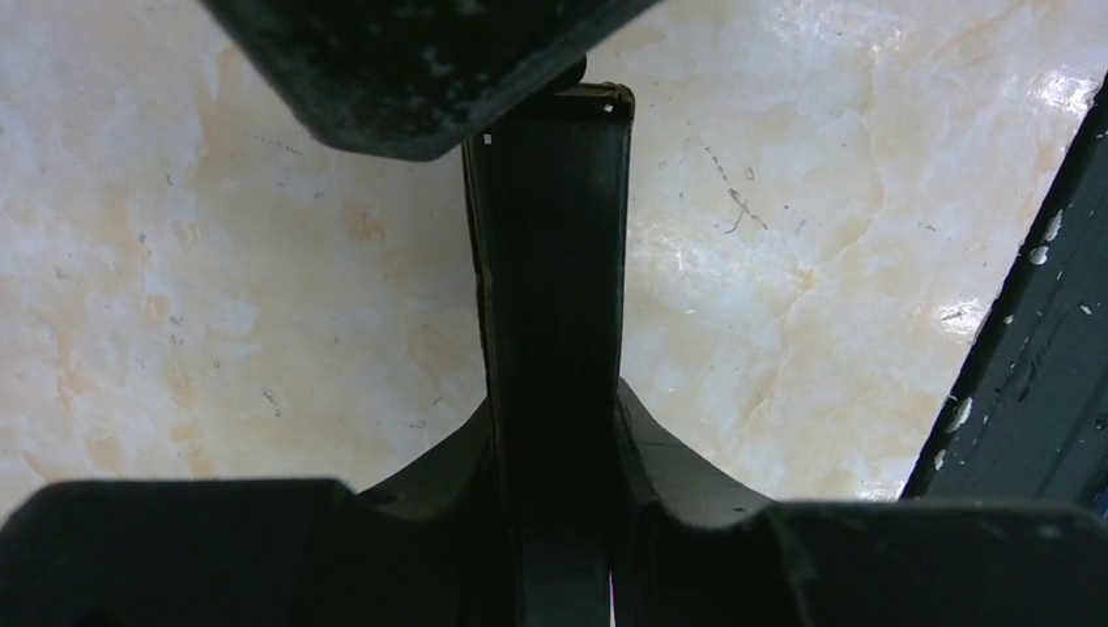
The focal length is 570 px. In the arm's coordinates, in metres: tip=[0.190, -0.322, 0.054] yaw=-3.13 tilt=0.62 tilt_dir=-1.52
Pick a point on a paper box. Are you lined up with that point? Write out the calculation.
Paper box: pixel (549, 261)
Going straight down, the gripper lands at: (563, 386)
Offset right in the image ≈ -0.002 m
Offset up in the image ≈ 0.040 m
Image right, in the arm's axes = (cos(yaw), sin(yaw)) = (cos(-3.13), sin(-3.13)) = (-1.000, -0.012)
Image up, in the arm's axes = (-sin(yaw), cos(yaw)) = (0.012, -1.000)
Move = offset right × image right + offset up × image up = -0.002 × (-1.000, -0.012) + 0.040 × (0.012, -1.000) = (0.002, -0.040) m
New position = tip + move = (0.190, -0.322) + (0.002, -0.040) = (0.192, -0.362) m
Length of the move = √(0.002² + (-0.040)²) = 0.040 m
Lined up (within 0.02 m)? 0.040 ≥ 0.02, so no
